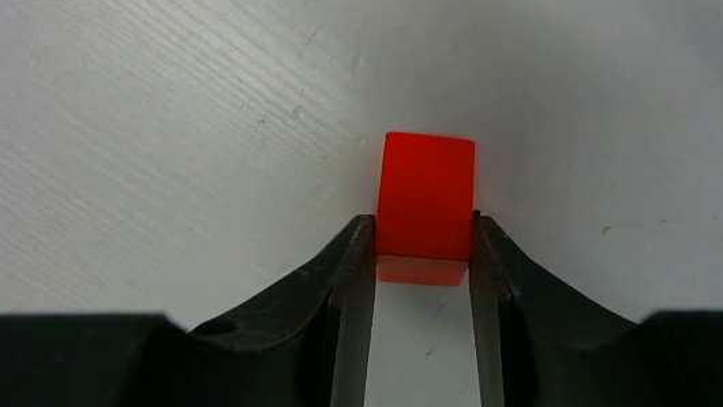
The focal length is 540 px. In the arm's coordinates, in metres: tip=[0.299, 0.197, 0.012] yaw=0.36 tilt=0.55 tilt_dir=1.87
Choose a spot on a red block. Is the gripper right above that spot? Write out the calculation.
Red block: at (429, 189)
Spot straight below the gripper: (420, 227)
Error right in the image ≈ 0.002 m
Error up in the image ≈ 0.014 m
Image right, in the arm's axes = (cos(yaw), sin(yaw)) = (cos(0.36), sin(0.36)) = (0.936, 0.352)
Image up, in the arm's axes = (-sin(yaw), cos(yaw)) = (-0.352, 0.936)
Move = error right * image right + error up * image up = 0.002 * (0.936, 0.352) + 0.014 * (-0.352, 0.936) = (-0.003, 0.014) m
New position = tip + move = (0.299, 0.197) + (-0.003, 0.014) = (0.296, 0.211) m
Distance to move = sqrt((-0.003)^2 + 0.014^2) = 0.014 m
Lined up (within 0.02 m)? 0.014 < 0.02, so yes
